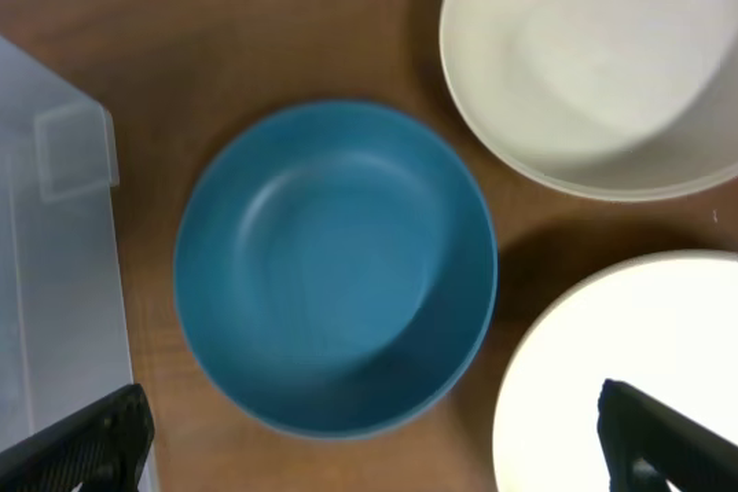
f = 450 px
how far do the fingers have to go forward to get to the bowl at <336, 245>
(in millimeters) 215 mm.
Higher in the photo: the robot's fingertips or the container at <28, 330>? The container at <28, 330> is higher in the photo.
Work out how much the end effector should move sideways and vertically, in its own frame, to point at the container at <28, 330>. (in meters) You'd move 0.194 m left and 0.079 m down.
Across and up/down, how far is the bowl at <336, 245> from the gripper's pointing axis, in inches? Go 0.8 in left and 2.3 in down.
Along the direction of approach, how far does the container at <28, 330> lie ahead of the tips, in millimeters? Close to 138 mm.
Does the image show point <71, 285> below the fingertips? No.
